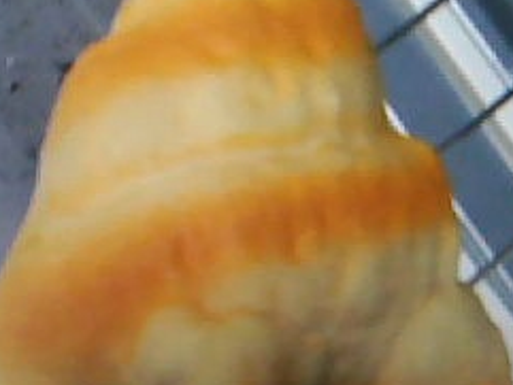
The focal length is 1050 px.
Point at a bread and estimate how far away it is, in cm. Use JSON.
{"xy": [235, 254], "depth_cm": 11.8}
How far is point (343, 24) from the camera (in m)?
0.138
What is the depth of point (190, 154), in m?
0.125
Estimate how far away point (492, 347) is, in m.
0.131
